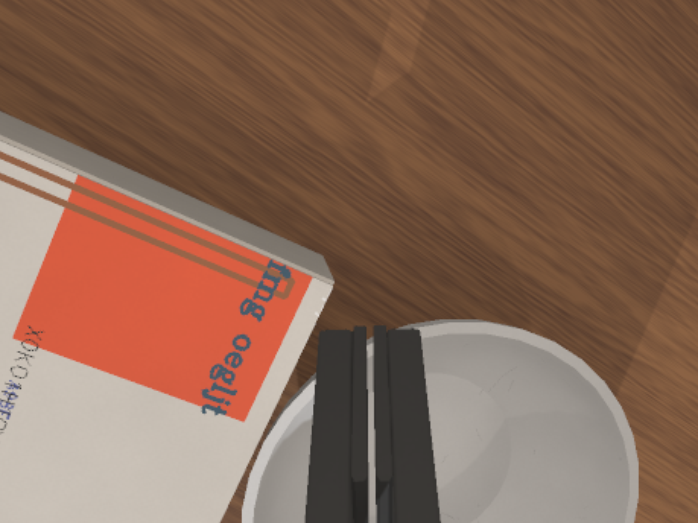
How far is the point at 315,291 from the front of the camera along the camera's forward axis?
0.15 meters

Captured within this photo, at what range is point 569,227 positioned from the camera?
7.67 inches

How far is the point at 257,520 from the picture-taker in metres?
0.17

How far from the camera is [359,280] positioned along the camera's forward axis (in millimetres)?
190

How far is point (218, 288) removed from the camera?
150mm

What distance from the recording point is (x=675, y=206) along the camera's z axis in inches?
7.79

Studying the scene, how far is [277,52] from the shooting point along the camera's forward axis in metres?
0.17

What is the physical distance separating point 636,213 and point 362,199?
88 mm

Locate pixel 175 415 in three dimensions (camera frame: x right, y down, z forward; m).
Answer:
(-0.042, 0.038, 0.155)

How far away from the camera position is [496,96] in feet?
0.60

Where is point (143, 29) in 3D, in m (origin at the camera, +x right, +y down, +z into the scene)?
(-0.053, -0.060, 0.169)

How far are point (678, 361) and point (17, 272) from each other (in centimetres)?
20.0

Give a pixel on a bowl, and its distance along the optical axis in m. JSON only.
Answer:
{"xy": [498, 485], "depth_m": 0.205}
